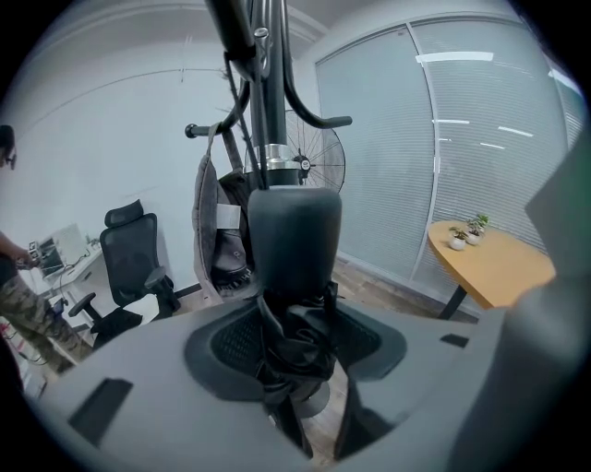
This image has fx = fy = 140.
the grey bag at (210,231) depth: 15 cm
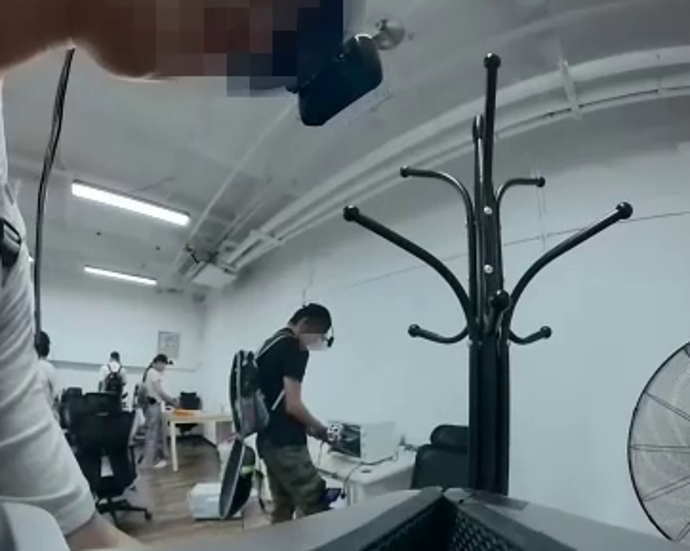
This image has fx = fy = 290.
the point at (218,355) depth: 513 cm
